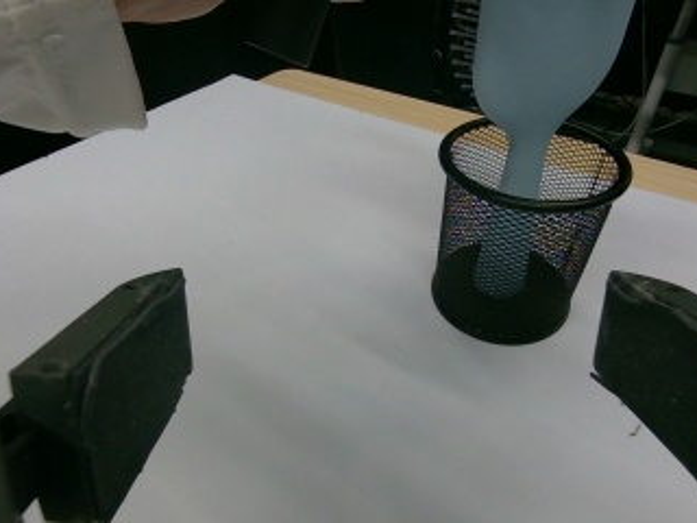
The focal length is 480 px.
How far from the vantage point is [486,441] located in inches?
8.80

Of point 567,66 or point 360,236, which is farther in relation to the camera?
point 360,236

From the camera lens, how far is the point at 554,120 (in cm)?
21.0

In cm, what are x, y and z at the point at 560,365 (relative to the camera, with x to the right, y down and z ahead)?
(11.4, 5.5, 25.3)

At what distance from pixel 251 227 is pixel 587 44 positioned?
0.811 feet

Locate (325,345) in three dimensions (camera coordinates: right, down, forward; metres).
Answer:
(-0.013, 0.048, 0.271)

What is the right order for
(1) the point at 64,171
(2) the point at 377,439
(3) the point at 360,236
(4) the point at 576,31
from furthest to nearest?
1. (1) the point at 64,171
2. (3) the point at 360,236
3. (2) the point at 377,439
4. (4) the point at 576,31

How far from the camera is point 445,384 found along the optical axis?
0.248m

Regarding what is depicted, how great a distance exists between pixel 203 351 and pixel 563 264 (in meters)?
0.198

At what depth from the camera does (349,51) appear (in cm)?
153.2

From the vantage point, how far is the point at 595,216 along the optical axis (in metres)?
0.212

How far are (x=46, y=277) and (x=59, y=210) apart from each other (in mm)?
85

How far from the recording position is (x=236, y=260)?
331 millimetres

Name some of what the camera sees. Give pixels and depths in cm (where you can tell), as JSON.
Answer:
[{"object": "hairbrush", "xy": [543, 66], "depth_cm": 18.7}, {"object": "mesh cup", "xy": [528, 247]}]

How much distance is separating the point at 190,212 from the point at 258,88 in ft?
0.808

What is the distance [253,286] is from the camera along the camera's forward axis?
0.310m

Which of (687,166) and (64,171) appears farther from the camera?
(687,166)

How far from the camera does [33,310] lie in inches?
11.88
